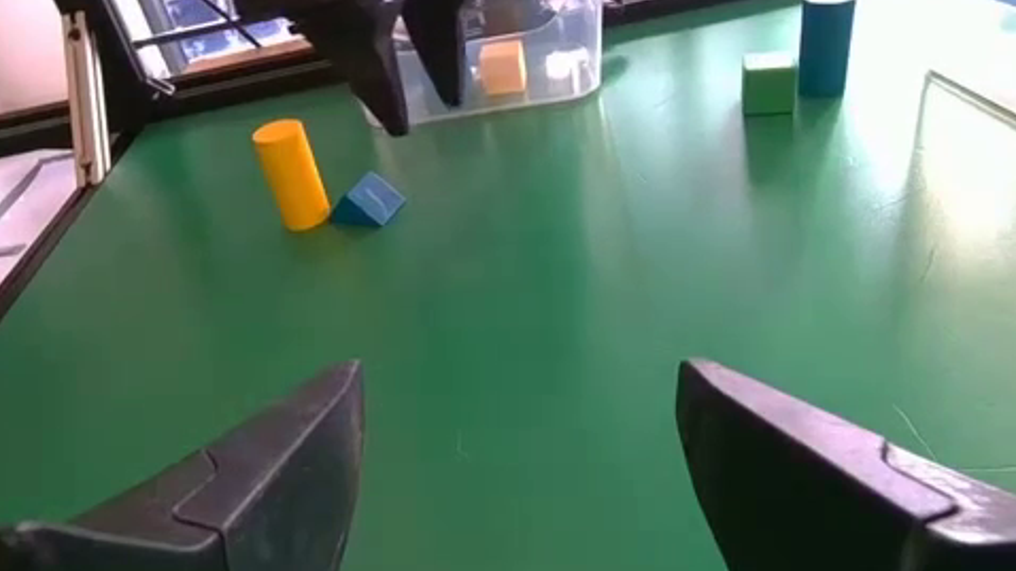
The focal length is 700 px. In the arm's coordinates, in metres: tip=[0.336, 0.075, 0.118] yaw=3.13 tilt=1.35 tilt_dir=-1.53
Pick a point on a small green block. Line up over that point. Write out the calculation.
Small green block: at (770, 66)
Spot straight below the gripper: below the picture
Offset right in the picture ≈ 0.164 m
Offset up in the picture ≈ 0.355 m
Picture right, in the arm's axes = (cos(yaw), sin(yaw)) = (cos(3.13), sin(3.13)) = (-1.000, 0.012)
Picture up, in the arm's axes = (-sin(yaw), cos(yaw)) = (-0.012, -1.000)
Move = offset right × picture right + offset up × picture up = 0.164 × (-1.000, 0.012) + 0.355 × (-0.012, -1.000) = (-0.168, -0.353) m
Goal = tip + move = (0.336, 0.075) + (-0.168, -0.353) = (0.168, -0.278) m
Length of the move = √((-0.168)² + (-0.353)²) = 0.391 m
Lined up before the move (within 0.02 m)? 0.391 ≥ 0.02, so no
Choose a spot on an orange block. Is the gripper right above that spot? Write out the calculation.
Orange block: at (500, 54)
Spot straight below the gripper: below the picture
Offset right in the picture ≈ -0.003 m
Offset up in the picture ≈ 0.425 m
Picture right, in the arm's axes = (cos(yaw), sin(yaw)) = (cos(3.13), sin(3.13)) = (-1.000, 0.012)
Picture up, in the arm's axes = (-sin(yaw), cos(yaw)) = (-0.012, -1.000)
Move = offset right × picture right + offset up × picture up = -0.003 × (-1.000, 0.012) + 0.425 × (-0.012, -1.000) = (-0.002, -0.425) m
Goal = tip + move = (0.336, 0.075) + (-0.002, -0.425) = (0.334, -0.350) m
Length of the move = √((-0.002)² + (-0.425)²) = 0.425 m
Lined up (within 0.02 m)? 0.425 ≥ 0.02, so no
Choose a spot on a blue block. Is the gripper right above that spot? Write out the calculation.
Blue block: at (368, 206)
Spot straight below the gripper: below the picture
Offset right in the picture ≈ -0.093 m
Offset up in the picture ≈ 0.288 m
Picture right, in the arm's axes = (cos(yaw), sin(yaw)) = (cos(3.13), sin(3.13)) = (-1.000, 0.012)
Picture up, in the arm's axes = (-sin(yaw), cos(yaw)) = (-0.012, -1.000)
Move = offset right × picture right + offset up × picture up = -0.093 × (-1.000, 0.012) + 0.288 × (-0.012, -1.000) = (0.090, -0.289) m
Goal = tip + move = (0.336, 0.075) + (0.090, -0.289) = (0.426, -0.214) m
Length of the move = √(0.090² + (-0.289)²) = 0.303 m
Lined up (within 0.02 m)? 0.303 ≥ 0.02, so no
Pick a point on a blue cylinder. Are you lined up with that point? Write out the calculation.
Blue cylinder: at (830, 3)
Spot straight below the gripper: below the picture
Offset right in the picture ≈ 0.206 m
Offset up in the picture ≈ 0.372 m
Picture right, in the arm's axes = (cos(yaw), sin(yaw)) = (cos(3.13), sin(3.13)) = (-1.000, 0.012)
Picture up, in the arm's axes = (-sin(yaw), cos(yaw)) = (-0.012, -1.000)
Move = offset right × picture right + offset up × picture up = 0.206 × (-1.000, 0.012) + 0.372 × (-0.012, -1.000) = (-0.210, -0.370) m
Goal = tip + move = (0.336, 0.075) + (-0.210, -0.370) = (0.126, -0.295) m
Length of the move = √((-0.210)² + (-0.370)²) = 0.425 m
Lined up (within 0.02 m)? 0.425 ≥ 0.02, so no
